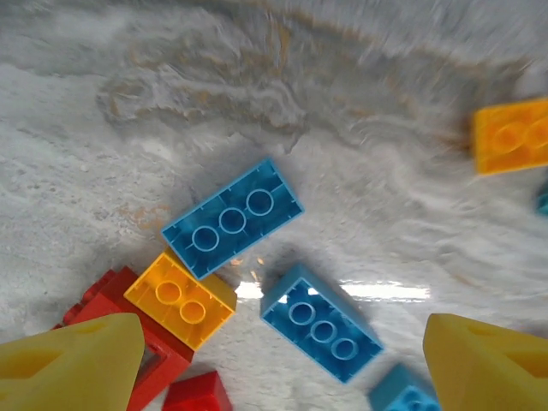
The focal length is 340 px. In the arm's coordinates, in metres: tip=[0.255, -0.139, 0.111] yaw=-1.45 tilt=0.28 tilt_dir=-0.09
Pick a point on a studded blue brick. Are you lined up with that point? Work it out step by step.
Studded blue brick: pixel (301, 307)
Going straight down, the gripper lands at: (272, 238)
Gap right in the picture ≈ 0.015 m
Gap up in the picture ≈ -0.034 m
Picture right, in the arm's axes = (cos(yaw), sin(yaw)) = (cos(-1.45), sin(-1.45)) = (0.121, -0.993)
Picture up, in the arm's axes = (-sin(yaw), cos(yaw)) = (0.993, 0.121)
Move = gap right × picture right + gap up × picture up = 0.015 × (0.121, -0.993) + (-0.034) × (0.993, 0.121) = (-0.032, -0.019) m
New position = tip + move = (0.255, -0.139) + (-0.032, -0.019) = (0.223, -0.158) m
Length of the move = √((-0.032)² + (-0.019)²) = 0.037 m
Lined up (within 0.02 m)? 0.037 ≥ 0.02, so no
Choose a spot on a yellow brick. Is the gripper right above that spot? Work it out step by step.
Yellow brick: pixel (191, 307)
Going straight down, the gripper lands at: (272, 238)
Gap right in the picture ≈ -0.043 m
Gap up in the picture ≈ -0.032 m
Picture right, in the arm's axes = (cos(yaw), sin(yaw)) = (cos(-1.45), sin(-1.45)) = (0.121, -0.993)
Picture up, in the arm's axes = (-sin(yaw), cos(yaw)) = (0.993, 0.121)
Move = gap right × picture right + gap up × picture up = -0.043 × (0.121, -0.993) + (-0.032) × (0.993, 0.121) = (-0.037, 0.039) m
New position = tip + move = (0.255, -0.139) + (-0.037, 0.039) = (0.218, -0.100) m
Length of the move = √((-0.037)² + 0.039²) = 0.054 m
Lined up (within 0.02 m)? 0.054 ≥ 0.02, so no
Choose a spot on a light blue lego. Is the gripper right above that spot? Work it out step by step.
Light blue lego: pixel (402, 391)
Going straight down, the gripper lands at: (272, 238)
Gap right in the picture ≈ 0.075 m
Gap up in the picture ≈ -0.089 m
Picture right, in the arm's axes = (cos(yaw), sin(yaw)) = (cos(-1.45), sin(-1.45)) = (0.121, -0.993)
Picture up, in the arm's axes = (-sin(yaw), cos(yaw)) = (0.993, 0.121)
Move = gap right × picture right + gap up × picture up = 0.075 × (0.121, -0.993) + (-0.089) × (0.993, 0.121) = (-0.079, -0.085) m
New position = tip + move = (0.255, -0.139) + (-0.079, -0.085) = (0.176, -0.224) m
Length of the move = √((-0.079)² + (-0.085)²) = 0.116 m
Lined up (within 0.02 m)? 0.116 ≥ 0.02, so no
